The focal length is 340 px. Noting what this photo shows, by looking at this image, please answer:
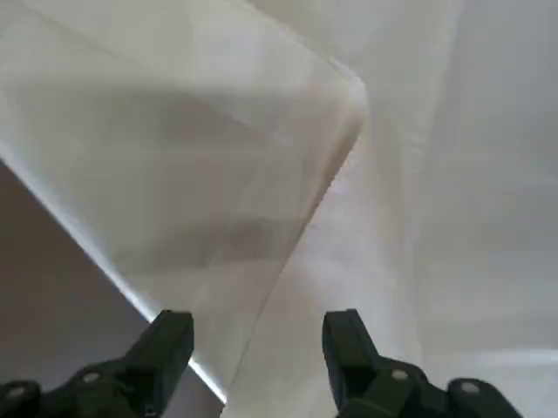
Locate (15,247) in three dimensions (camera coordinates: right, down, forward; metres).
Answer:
(-0.187, 0.025, 0.234)

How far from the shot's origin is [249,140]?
9.29 inches

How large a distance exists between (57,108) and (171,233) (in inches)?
4.25

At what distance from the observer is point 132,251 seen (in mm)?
250

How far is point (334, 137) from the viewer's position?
246 mm

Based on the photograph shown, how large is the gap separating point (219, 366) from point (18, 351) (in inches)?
6.24

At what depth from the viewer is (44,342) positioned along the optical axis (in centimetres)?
26.5

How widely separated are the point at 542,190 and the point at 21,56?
40.6 cm

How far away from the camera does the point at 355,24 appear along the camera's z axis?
0.724 feet

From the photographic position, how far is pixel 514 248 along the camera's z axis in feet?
1.043

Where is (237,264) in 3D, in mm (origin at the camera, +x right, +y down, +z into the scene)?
(-35, 41, 270)

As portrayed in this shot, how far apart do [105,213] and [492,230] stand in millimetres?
324

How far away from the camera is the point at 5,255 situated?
0.770 ft

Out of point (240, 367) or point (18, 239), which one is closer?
point (18, 239)

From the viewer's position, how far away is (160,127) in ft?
0.730

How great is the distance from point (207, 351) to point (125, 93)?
0.217 meters

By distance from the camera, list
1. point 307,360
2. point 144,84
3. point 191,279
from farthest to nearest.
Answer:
point 307,360 > point 191,279 > point 144,84

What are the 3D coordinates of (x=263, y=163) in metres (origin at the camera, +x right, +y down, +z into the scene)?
(-0.013, -0.036, 0.244)

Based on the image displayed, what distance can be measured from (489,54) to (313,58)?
0.133 meters

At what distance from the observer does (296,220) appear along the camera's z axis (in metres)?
0.265

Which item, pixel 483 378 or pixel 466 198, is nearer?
pixel 466 198

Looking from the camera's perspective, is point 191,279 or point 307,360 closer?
point 191,279

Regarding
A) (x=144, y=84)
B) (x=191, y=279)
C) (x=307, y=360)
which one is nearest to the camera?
(x=144, y=84)
